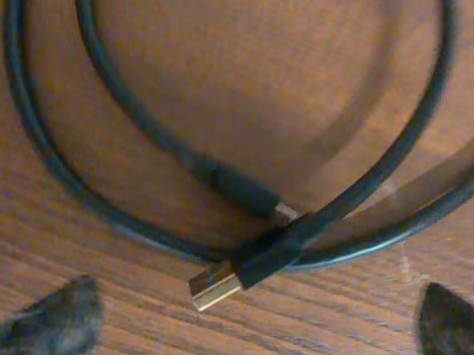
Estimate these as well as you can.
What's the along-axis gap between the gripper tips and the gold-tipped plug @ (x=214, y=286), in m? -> Approximately 0.021 meters.
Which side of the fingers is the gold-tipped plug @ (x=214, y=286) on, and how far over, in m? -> 0.015 meters left.
